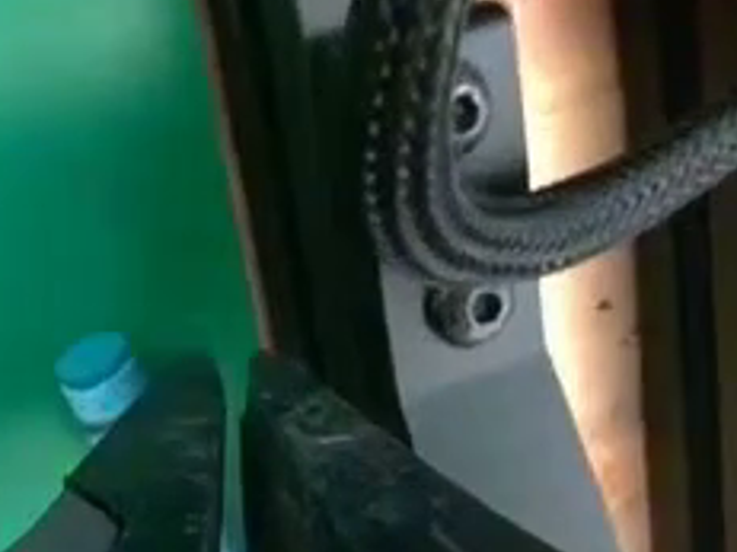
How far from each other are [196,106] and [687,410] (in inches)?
3.27

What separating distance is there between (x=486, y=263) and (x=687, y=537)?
0.280 feet

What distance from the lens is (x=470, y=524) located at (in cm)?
7.3

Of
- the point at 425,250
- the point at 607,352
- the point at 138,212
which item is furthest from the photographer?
the point at 607,352

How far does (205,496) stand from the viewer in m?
0.07

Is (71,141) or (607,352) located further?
(607,352)

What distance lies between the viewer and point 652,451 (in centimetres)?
15.9

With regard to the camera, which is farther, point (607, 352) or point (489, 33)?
point (607, 352)

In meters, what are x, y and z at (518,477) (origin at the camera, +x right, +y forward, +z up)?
(0.014, 0.112, -0.020)

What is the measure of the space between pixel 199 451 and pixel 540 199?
0.124 ft

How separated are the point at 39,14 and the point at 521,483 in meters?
0.07

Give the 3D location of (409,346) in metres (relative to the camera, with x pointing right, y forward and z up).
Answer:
(0.004, 0.106, -0.007)

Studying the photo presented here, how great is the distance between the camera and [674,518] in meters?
0.16

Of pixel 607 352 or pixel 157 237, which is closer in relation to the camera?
pixel 157 237

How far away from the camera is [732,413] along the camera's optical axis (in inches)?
6.01

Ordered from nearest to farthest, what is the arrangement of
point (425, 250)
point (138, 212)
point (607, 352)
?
point (425, 250), point (138, 212), point (607, 352)

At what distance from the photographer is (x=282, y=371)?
0.332 feet

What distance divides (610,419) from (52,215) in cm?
8.5

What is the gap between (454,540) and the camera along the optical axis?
0.07 metres

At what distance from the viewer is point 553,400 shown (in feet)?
0.37

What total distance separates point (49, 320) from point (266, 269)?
26mm

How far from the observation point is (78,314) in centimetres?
11.1

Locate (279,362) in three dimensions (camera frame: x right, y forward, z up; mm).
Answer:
(-9, 104, -9)
